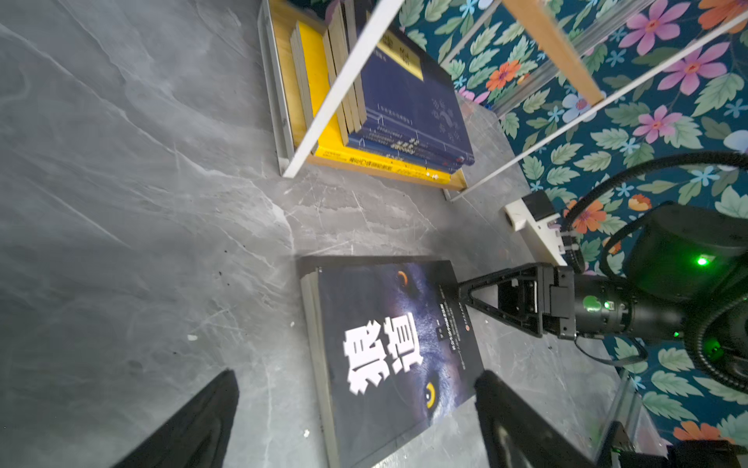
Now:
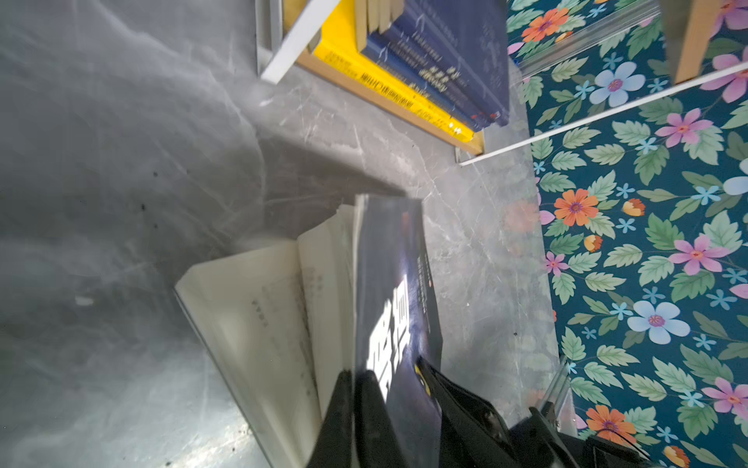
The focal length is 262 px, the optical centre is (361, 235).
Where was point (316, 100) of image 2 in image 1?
[322, 181]
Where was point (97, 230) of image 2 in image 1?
[196, 291]
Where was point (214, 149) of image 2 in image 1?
[258, 228]
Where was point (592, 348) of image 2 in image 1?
[652, 355]
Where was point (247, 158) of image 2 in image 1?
[280, 230]
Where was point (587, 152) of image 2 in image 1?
[576, 164]
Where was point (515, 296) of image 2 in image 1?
hidden
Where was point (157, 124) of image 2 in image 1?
[224, 220]
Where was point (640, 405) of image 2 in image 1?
[730, 412]
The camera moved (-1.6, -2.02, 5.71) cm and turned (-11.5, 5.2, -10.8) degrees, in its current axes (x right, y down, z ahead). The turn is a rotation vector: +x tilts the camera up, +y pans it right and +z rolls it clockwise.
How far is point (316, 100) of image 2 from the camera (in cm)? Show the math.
Match in image 1: (322, 181)
Lens distortion: small, but non-square pixels can throw off triangulation
Estimated depth ≈ 20.0 cm
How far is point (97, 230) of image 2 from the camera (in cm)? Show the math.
Match in image 1: (196, 291)
Lens distortion: small
Without the rotation = (196, 291) rotated by (11.5, -5.2, 10.8) degrees = (160, 204)
Shift in x = 160 - 97 = 63 px
Pixels from centre = 160 - 361 = -201 px
Depth = (focal length · move right - pixels from centre · move ahead) / shift = (262 · (-1.6) - (-201) · 5.71) / 63 = (-419.2 - (-1147.71)) / 63 = 728.51 / 63 = 11.6 cm
